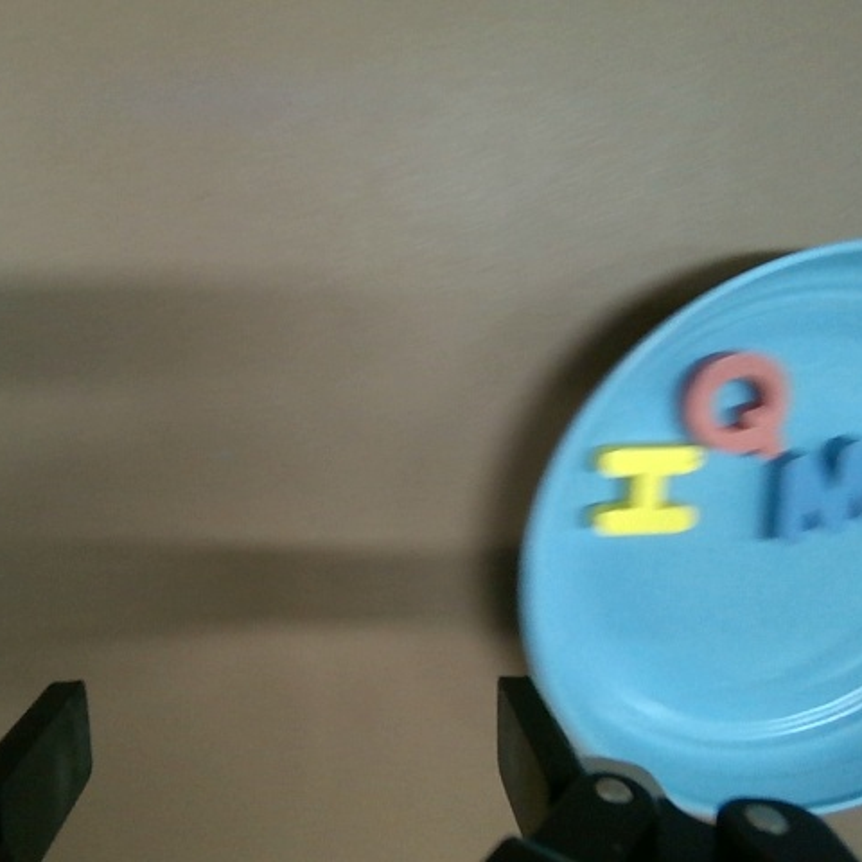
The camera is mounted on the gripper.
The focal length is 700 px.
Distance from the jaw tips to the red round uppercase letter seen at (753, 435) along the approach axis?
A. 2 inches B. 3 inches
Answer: A
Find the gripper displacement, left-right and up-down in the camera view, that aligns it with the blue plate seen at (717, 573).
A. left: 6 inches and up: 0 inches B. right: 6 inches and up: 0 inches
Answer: B
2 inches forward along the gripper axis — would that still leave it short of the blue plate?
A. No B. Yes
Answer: B
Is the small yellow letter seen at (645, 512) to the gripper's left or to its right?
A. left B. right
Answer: B
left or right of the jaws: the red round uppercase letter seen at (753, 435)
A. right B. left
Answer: A
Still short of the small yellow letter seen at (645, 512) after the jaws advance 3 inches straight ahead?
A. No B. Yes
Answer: A
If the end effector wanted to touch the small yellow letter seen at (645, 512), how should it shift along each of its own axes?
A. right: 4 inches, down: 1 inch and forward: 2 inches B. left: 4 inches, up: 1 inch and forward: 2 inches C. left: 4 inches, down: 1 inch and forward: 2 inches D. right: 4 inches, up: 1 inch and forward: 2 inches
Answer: D
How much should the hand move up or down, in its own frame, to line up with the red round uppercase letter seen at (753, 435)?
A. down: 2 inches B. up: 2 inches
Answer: B
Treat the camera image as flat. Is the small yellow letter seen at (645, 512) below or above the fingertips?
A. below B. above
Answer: B
